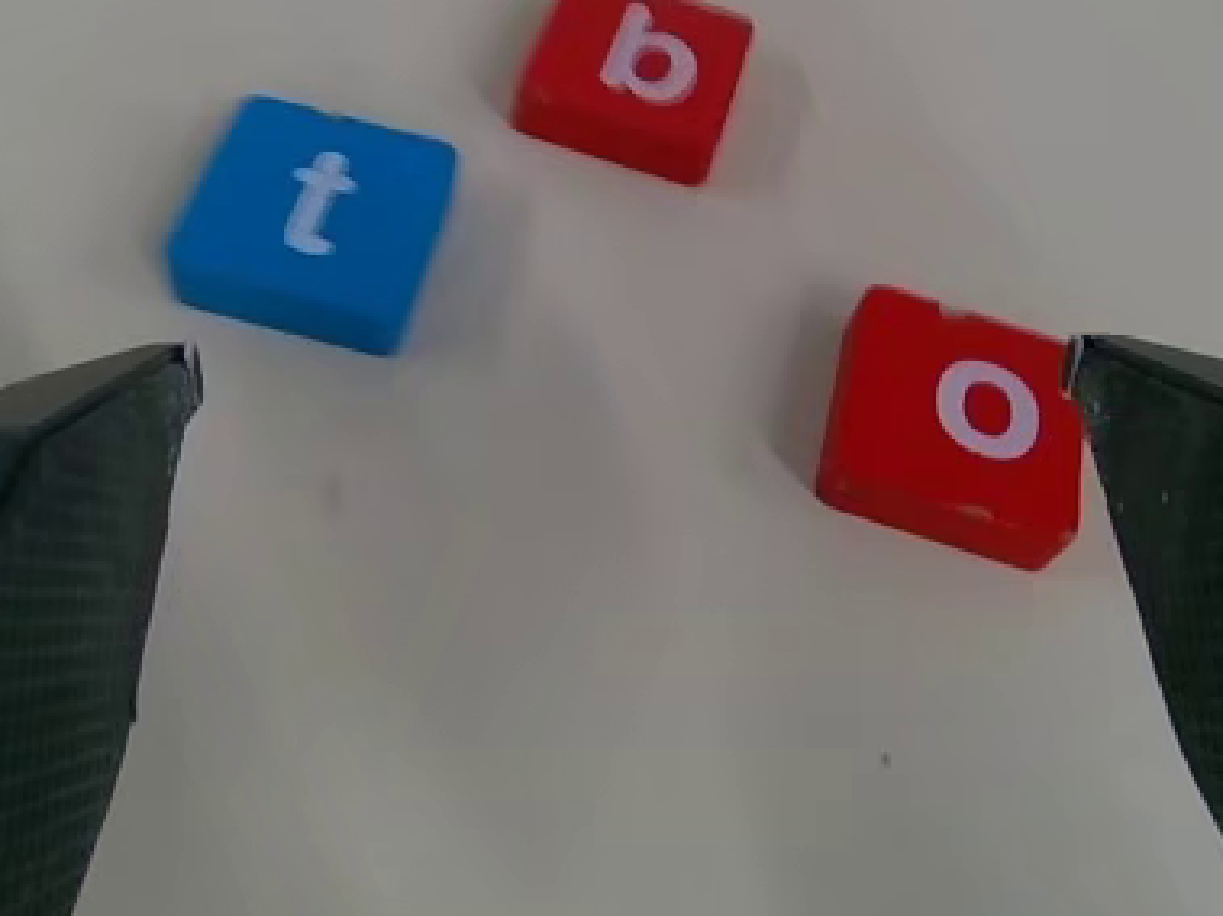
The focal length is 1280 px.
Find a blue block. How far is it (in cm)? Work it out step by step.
Pixel: (317, 211)
Edges: (195, 191), (429, 252)
Size in the image = √((429 - 195)² + (252 - 191)²) = 242 px
Real size ≈ 3.3 cm
Distance from the camera = focal length · real size / size in the image = 1280 · 3.3 / 242 = 17.5 cm
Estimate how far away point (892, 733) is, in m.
0.147
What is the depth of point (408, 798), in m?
0.139
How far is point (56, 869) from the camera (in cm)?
7.6
